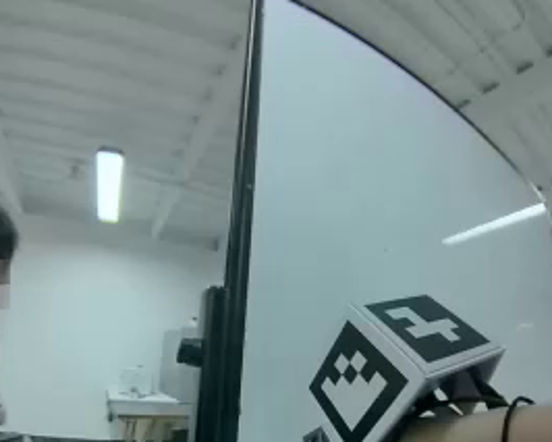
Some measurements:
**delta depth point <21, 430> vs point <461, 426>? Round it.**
About 211 cm.

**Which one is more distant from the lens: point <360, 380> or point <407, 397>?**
Point <360, 380>.

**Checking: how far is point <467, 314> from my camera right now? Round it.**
About 50 cm.

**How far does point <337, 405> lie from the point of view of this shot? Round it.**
About 16 cm.

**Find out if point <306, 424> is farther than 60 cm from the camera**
No.

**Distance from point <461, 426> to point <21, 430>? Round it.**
About 409 cm.

